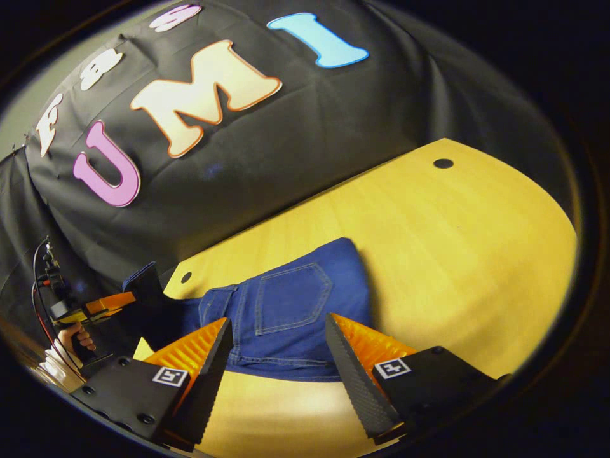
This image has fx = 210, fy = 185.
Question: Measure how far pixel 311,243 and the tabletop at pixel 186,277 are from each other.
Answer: The distance is about 18.5 in.

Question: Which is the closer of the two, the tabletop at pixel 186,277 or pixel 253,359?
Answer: Pixel 253,359 is in front.

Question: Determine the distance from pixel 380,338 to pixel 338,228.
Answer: About 13.7 in.

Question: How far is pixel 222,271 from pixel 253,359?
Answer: Looks like 13.5 in.

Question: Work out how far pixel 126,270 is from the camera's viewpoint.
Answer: Around 25.8 in.

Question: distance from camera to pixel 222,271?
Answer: About 20.7 in from the camera.

